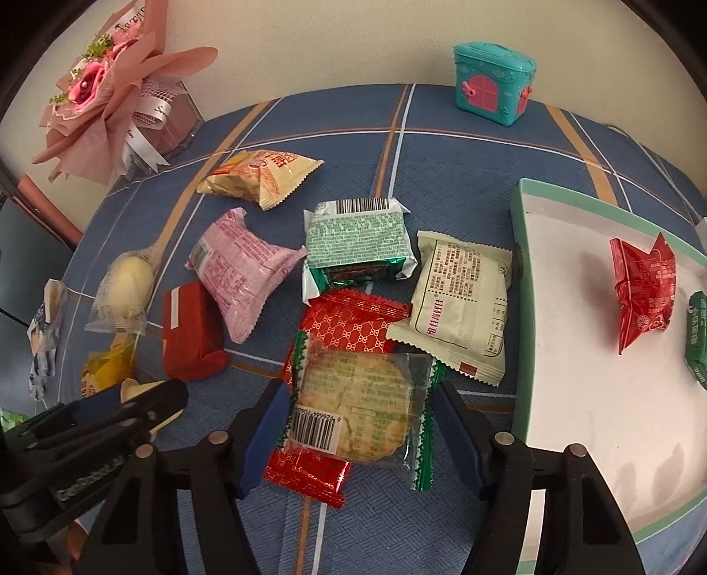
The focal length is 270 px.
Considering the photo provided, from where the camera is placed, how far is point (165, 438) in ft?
0.483

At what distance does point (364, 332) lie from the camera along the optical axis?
0.146 metres

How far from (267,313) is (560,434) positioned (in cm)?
19.3

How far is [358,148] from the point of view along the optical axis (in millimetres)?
215

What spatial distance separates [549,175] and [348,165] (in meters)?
0.179

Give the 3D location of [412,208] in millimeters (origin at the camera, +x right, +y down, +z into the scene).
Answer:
(38, -72, 179)

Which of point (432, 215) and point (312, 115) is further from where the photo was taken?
point (312, 115)

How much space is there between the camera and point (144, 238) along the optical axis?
0.791ft

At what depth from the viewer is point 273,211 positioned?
8.02 inches

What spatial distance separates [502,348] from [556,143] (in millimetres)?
245

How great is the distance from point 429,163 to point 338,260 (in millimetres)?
125

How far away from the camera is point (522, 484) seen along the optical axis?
0.164ft

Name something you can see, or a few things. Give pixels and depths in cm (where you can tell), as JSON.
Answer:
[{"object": "bench", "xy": [398, 155], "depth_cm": 20.2}, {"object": "cracker packet", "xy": [358, 398], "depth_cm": 11.3}, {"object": "cream packet", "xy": [460, 305], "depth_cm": 13.1}, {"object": "tray", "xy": [526, 310], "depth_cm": 12.2}, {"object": "red patterned packet", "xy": [354, 323], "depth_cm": 14.9}, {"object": "green packet", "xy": [698, 341]}]

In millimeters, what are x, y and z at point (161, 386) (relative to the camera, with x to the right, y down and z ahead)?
(-108, 41, 116)

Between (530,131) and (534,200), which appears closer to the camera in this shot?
(534,200)

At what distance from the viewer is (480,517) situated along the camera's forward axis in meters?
0.103

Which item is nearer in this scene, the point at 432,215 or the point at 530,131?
the point at 432,215

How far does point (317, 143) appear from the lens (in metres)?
0.230
